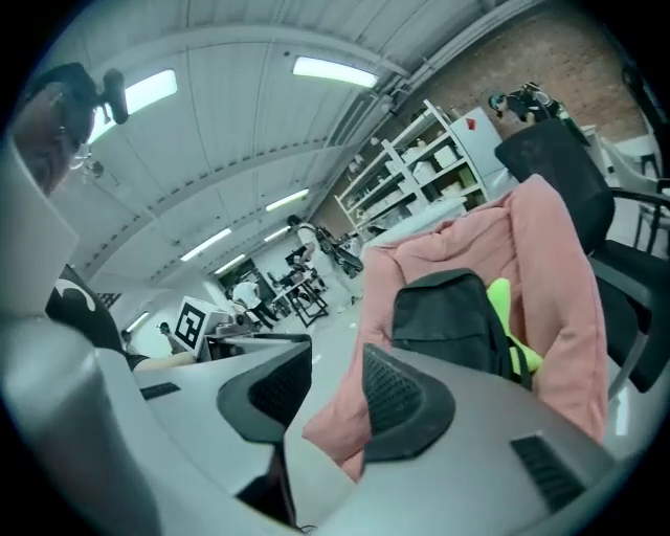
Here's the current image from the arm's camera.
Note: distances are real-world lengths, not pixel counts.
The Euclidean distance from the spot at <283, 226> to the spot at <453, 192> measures 4.88 m.
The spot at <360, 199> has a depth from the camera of 3.82 m.
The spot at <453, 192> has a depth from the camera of 2.14 m.
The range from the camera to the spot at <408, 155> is 2.30 m.
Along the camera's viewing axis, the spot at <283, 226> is 5.18 m out.
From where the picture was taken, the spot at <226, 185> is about 2.40 m away.
